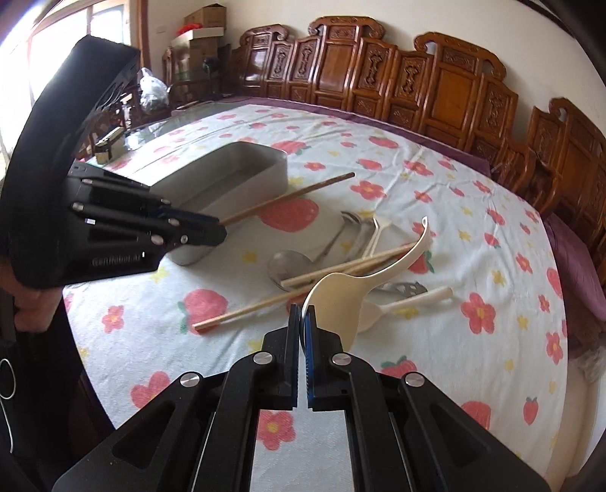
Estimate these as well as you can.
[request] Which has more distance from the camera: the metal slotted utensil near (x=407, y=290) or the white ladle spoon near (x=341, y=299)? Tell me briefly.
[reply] The metal slotted utensil is further away.
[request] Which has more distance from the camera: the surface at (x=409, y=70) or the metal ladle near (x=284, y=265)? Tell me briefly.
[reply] The surface at (x=409, y=70) is further away.
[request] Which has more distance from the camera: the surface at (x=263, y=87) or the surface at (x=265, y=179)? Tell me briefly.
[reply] The surface at (x=263, y=87) is further away.
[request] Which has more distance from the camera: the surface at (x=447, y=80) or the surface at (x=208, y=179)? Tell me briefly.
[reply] The surface at (x=447, y=80) is further away.
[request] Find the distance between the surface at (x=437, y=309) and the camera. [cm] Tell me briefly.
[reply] Looks like 20.8 cm.
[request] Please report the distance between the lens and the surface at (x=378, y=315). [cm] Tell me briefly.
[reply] I'd say 20.6 cm.
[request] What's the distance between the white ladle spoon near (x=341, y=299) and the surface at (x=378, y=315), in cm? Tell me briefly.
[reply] Just about 8.1 cm.
